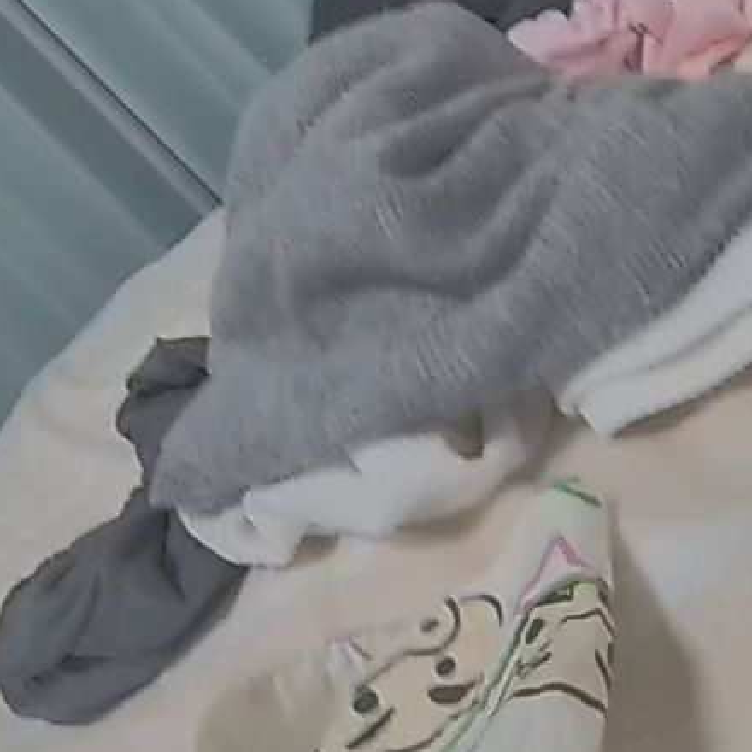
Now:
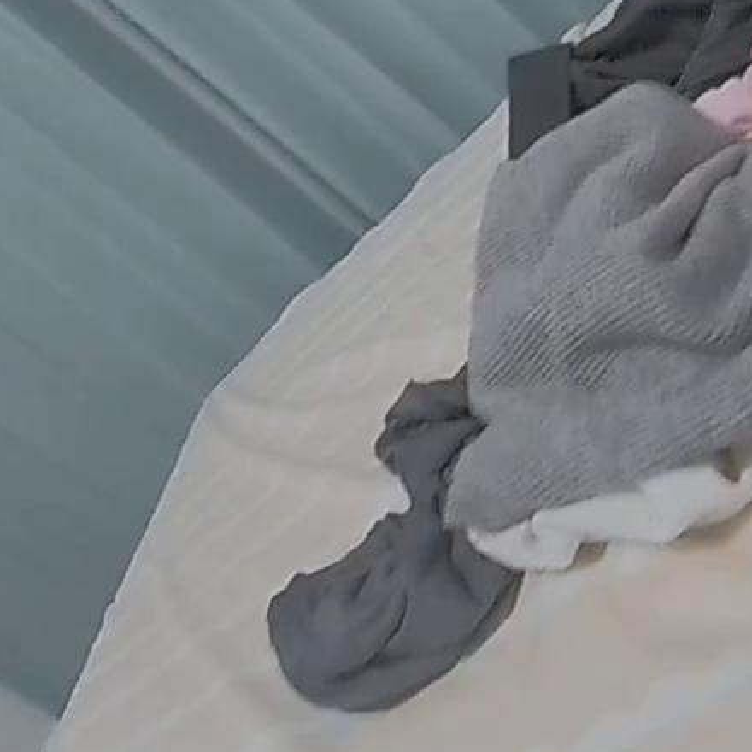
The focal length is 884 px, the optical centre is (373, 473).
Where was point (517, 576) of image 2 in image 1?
[237, 573]
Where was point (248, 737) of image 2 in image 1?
out of view
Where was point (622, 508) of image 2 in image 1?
[339, 488]
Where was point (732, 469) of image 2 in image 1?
[473, 441]
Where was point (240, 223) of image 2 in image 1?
[86, 194]
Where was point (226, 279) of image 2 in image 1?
[68, 251]
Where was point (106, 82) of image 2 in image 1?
out of view
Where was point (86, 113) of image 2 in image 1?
out of view
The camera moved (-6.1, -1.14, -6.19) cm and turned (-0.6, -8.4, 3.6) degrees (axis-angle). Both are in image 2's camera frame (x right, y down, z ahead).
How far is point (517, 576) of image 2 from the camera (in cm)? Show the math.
Same point in image 1: (237, 573)
Lens distortion: small
Corrected for the turn = (237, 573) rotated by (0.6, 8.4, -3.6) degrees = (374, 567)
Parallax in x = 374 - 517 = -143 px
Pixels from centre = 374 - 373 = 1 px
Depth = (focal length × move right - pixels from centre × move ahead) / parallax = (884 × (-6.1) - 1 × (-6.19)) / (-143) = (-5392.4 - (-6.19)) / (-143) = -5386.21 / (-143) = 37.7 cm
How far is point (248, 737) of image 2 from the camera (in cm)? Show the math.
Same point in image 1: out of view, so can't triangulate
Depth by eye ≈ 49.2 cm
